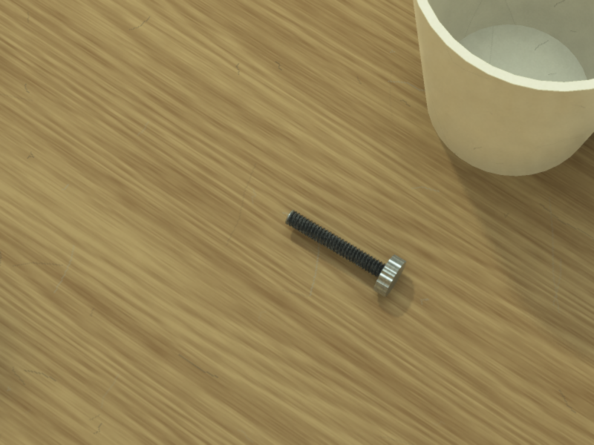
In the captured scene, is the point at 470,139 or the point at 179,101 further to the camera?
the point at 179,101

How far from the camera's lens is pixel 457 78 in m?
0.454

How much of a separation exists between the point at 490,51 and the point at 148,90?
0.415 ft

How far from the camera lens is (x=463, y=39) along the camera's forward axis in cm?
54.1

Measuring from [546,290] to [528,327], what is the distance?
0.015 metres

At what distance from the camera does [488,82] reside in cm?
43.9

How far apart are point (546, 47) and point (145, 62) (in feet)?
0.487

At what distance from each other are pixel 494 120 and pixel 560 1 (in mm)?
78

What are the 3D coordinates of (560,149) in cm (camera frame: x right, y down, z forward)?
(9.0, -2.5, 49.9)

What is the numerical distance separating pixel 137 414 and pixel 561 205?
0.547 feet

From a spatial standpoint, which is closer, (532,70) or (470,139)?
(470,139)

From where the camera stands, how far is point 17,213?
522 millimetres

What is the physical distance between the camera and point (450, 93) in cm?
47.4

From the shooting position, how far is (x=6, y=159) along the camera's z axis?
52.9 centimetres

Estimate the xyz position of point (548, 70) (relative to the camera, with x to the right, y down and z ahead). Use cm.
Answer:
(9.2, -5.6, 53.7)

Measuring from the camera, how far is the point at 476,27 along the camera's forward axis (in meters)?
0.540

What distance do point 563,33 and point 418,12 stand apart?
10.6 centimetres

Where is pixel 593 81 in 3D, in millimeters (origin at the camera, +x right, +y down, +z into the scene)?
(87, -42, 432)

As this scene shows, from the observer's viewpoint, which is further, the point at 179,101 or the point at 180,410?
the point at 179,101

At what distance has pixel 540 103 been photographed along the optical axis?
1.454ft

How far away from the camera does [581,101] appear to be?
0.442 metres
